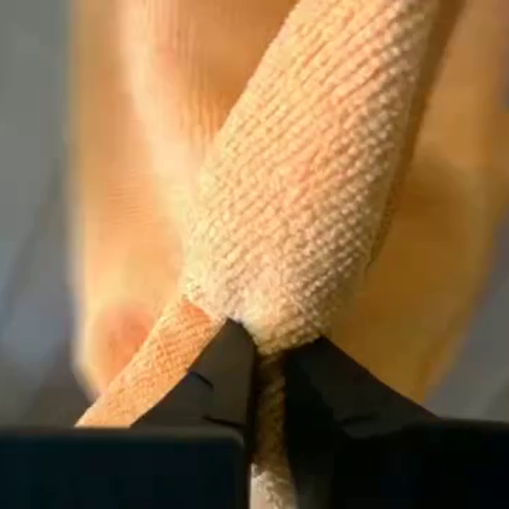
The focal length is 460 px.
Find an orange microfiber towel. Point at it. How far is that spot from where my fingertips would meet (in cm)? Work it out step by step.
Where the fingertips would meet: pixel (266, 338), depth: about 11.0 cm
Orange microfiber towel: pixel (269, 110), depth: about 8.7 cm
Forward = object depth - fingertip depth = 8.7 - 11.0 = -2.3 cm
Right of the fingertips: about -0.1 cm
Down from the fingertips: about -4.7 cm
Straight-line distance = sqrt(forward^2 + right^2 + down^2) = sqrt((-2.3)^2 + (-0.1)^2 + (-4.7)^2) = 5.2 cm
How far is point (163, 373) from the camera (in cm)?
9.9
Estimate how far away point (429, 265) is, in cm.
15.1
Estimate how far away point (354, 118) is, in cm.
8.1
